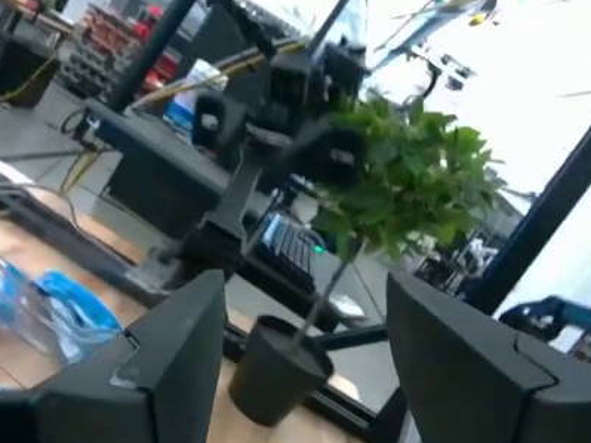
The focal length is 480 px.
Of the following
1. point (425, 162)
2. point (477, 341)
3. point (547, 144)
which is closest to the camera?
point (477, 341)

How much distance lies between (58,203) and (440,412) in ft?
2.478

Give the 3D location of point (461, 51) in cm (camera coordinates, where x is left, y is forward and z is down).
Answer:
(-121.8, 359.1, -126.1)

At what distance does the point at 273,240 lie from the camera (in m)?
1.018

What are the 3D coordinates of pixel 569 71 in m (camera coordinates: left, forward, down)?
(-1.843, 3.326, -1.013)

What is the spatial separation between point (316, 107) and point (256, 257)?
0.505 meters

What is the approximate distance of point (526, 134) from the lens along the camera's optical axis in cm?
360.0

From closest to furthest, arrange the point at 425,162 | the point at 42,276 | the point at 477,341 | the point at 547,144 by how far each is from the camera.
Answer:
the point at 477,341, the point at 425,162, the point at 42,276, the point at 547,144

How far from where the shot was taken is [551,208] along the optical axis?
622 mm

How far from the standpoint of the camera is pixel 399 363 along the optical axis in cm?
9.9

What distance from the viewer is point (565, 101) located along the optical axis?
3.435 meters

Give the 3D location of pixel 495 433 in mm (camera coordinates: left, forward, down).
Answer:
(-27, 68, 29)

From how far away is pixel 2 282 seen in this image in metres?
0.488

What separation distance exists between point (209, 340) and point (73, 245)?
658mm

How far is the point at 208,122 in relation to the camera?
528 mm

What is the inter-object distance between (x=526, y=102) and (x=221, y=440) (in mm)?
3628

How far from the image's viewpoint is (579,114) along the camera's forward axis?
3427 mm

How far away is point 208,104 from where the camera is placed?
1.731 feet

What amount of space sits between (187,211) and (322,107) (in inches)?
22.91

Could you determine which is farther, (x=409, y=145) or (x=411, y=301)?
(x=409, y=145)

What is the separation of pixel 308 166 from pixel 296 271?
20.35 inches

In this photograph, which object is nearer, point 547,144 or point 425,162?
point 425,162

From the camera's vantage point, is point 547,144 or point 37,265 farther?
point 547,144
